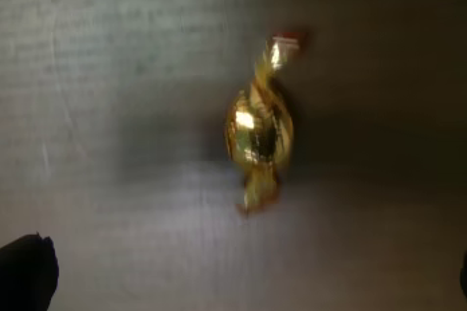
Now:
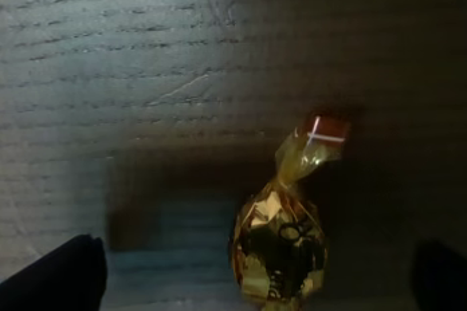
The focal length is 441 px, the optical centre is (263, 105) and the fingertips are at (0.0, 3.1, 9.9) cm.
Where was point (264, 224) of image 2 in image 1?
[246, 109]
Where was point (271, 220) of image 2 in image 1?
[251, 107]
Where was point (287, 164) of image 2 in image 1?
[261, 68]
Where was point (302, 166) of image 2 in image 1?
[271, 68]
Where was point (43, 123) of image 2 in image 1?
[91, 53]
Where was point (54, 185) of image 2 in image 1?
[97, 98]
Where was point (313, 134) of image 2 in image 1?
[277, 39]
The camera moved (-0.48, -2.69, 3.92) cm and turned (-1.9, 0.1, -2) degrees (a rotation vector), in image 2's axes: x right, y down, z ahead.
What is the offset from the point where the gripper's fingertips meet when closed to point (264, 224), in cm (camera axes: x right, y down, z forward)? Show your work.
Same point in image 1: (246, 109)
Lens distortion: small
With the camera's turn undone = (246, 109) rotated by (1.9, -0.1, 2) degrees = (245, 94)
Disparity in y = 94 - 224 = -130 px
Pixels from centre = 94 - 105 = -11 px
Depth = (focal length * move down - pixels from centre * move ahead) / disparity = (441 * (-2.69) - (-11) * 3.92) / (-130) = (-1186.29 - (-43.12)) / (-130) = -1143.17 / (-130) = 8.8 cm
Right of the camera = (x - centre x) * depth / focal length = (264 - 263) * 8.8 / 441 = 0.0 cm
Down from the camera = (y - centre y) * depth / focal length = (224 - 105) * 8.8 / 441 = 2.4 cm
From the fingertips = (right, down, depth) - fingertips = (0.0, 2.4, 8.8) - (0.0, 3.1, 9.9) = (0.0, -0.7, -1.1) cm
Between the fingers? maybe
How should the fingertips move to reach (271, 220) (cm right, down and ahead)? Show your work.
Same point in image 1: (251, 107)
Lens distortion: small
With the camera's turn undone = (251, 107) rotated by (1.9, -0.1, 2) degrees = (250, 92)
Disparity in y = 92 - 220 = -128 px
Pixels from centre = 92 - 105 = -13 px
Depth = (focal length * move down - pixels from centre * move ahead) / disparity = (441 * (-2.69) - (-13) * 3.92) / (-128) = (-1186.29 - (-50.96)) / (-128) = -1135.33 / (-128) = 8.9 cm
Right of the camera = (x - centre x) * depth / focal length = (271 - 263) * 8.9 / 441 = 0.2 cm
Down from the camera = (y - centre y) * depth / focal length = (220 - 105) * 8.9 / 441 = 2.3 cm
From the fingertips = (right, down, depth) - fingertips = (0.2, 2.3, 8.9) - (0.0, 3.1, 9.9) = (0.2, -0.8, -1.0) cm
Between the fingers? maybe
